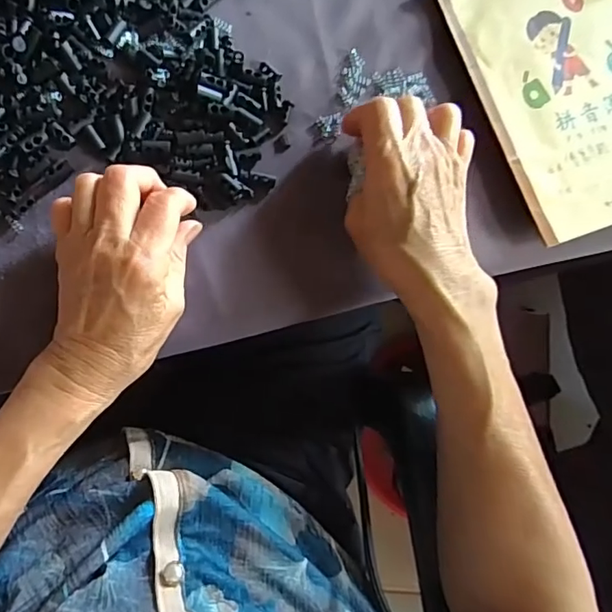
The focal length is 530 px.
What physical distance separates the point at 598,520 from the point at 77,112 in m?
0.71

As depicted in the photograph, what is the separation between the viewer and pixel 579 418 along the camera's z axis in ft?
2.27

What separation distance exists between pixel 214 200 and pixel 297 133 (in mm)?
77

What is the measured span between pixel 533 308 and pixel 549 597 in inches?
28.64

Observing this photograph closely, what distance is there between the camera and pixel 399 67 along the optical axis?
0.38 metres

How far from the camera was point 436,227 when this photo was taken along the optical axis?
309 millimetres

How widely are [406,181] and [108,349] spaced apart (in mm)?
188

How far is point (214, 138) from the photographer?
0.34 m

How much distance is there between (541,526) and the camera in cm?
32.3

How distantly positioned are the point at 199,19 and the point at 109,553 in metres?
0.34

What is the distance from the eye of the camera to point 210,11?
349 millimetres

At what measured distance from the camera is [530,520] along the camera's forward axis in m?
0.32

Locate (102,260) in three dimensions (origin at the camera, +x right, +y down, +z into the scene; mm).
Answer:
(-108, -24, 262)

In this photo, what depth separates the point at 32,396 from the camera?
26.7 centimetres

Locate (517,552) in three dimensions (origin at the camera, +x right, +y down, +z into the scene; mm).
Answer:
(116, 139, 326)

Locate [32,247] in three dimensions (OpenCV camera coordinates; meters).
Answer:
(-0.172, -0.037, 0.305)

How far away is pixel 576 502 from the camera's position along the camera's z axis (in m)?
0.71

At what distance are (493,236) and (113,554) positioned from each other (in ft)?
1.03
